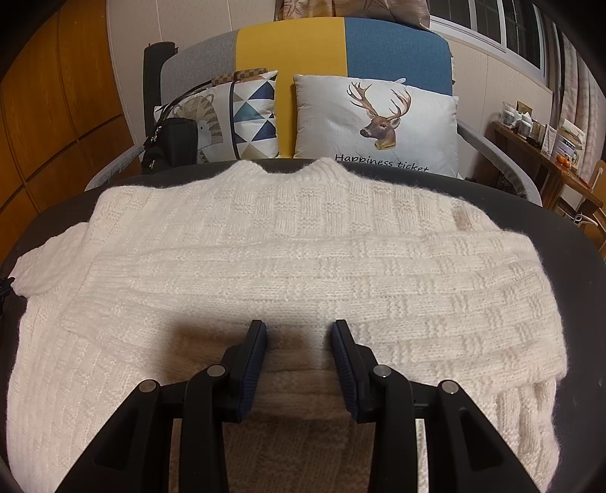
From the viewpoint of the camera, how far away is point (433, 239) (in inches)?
6.01

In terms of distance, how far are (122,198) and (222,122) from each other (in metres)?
0.518

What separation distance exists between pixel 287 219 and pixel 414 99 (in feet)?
2.088

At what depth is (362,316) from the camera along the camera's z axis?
120 mm

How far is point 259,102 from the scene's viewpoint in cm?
56.0

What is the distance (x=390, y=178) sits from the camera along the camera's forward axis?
0.225 metres

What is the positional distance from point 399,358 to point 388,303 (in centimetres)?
3.3

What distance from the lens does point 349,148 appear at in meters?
0.580

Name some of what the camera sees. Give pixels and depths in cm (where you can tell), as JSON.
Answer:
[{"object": "black bag", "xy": [171, 144], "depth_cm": 53.8}, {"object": "dark grey round-edged counter", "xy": [568, 243]}, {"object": "deer-print cushion", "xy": [375, 121], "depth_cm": 52.2}]

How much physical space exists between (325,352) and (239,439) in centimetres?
6.3

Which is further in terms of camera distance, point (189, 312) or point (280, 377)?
point (189, 312)

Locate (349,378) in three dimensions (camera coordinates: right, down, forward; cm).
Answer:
(1.9, 4.2, 7.8)

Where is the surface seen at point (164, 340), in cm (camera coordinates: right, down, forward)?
(-7.8, 4.4, 11.5)

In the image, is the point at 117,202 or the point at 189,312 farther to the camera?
the point at 117,202

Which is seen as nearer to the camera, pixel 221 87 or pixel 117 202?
pixel 117 202

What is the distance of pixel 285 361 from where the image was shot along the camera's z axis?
0.109 metres

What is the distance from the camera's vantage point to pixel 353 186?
205 millimetres

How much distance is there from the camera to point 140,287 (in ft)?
0.461
